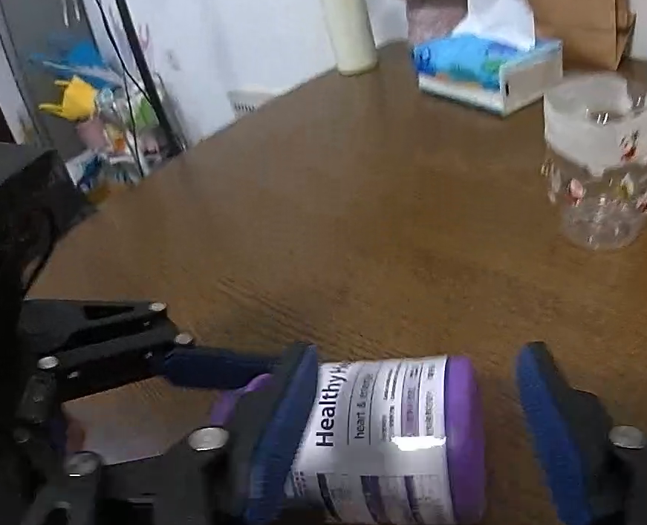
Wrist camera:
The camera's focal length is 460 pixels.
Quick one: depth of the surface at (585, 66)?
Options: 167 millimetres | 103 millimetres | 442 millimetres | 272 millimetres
442 millimetres
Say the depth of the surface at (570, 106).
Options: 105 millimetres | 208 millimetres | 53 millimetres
208 millimetres
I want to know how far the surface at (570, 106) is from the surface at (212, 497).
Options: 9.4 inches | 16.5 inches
9.4 inches
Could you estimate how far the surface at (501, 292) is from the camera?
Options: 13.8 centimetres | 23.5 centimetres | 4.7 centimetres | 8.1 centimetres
23.5 centimetres
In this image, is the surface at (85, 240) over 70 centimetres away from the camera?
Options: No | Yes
No
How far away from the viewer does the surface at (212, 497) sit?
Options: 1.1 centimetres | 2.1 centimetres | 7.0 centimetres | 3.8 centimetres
7.0 centimetres
